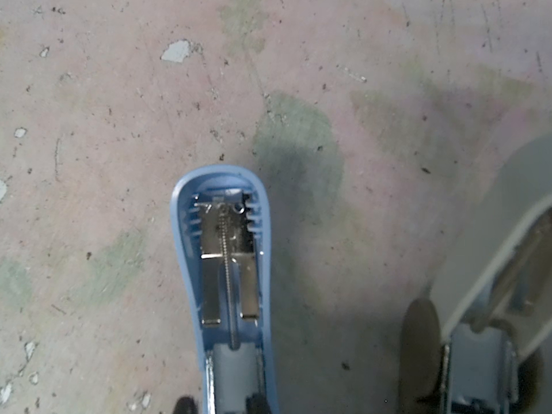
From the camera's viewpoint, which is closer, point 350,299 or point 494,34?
point 350,299

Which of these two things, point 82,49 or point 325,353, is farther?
point 82,49

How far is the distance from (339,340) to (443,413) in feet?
0.111

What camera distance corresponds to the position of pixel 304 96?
0.155 meters

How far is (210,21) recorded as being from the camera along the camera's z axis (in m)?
0.161

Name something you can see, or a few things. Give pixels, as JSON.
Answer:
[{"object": "blue stapler", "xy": [226, 245]}]

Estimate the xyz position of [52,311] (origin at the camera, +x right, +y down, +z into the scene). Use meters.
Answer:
(-0.084, 0.037, 0.136)

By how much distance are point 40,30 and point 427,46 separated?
0.540 feet

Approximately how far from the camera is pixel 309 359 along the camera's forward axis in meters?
0.136

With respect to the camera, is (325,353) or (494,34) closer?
(325,353)

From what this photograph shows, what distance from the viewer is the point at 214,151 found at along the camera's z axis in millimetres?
150

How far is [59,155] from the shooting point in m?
0.148

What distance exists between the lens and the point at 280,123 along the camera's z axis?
0.153 meters

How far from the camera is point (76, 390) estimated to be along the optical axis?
0.431 ft

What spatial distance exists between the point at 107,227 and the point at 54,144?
0.136 ft

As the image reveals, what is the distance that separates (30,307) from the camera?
5.36 inches

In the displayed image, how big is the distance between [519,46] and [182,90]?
129mm

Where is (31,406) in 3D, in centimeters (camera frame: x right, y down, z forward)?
(-8.8, 6.7, 13.0)
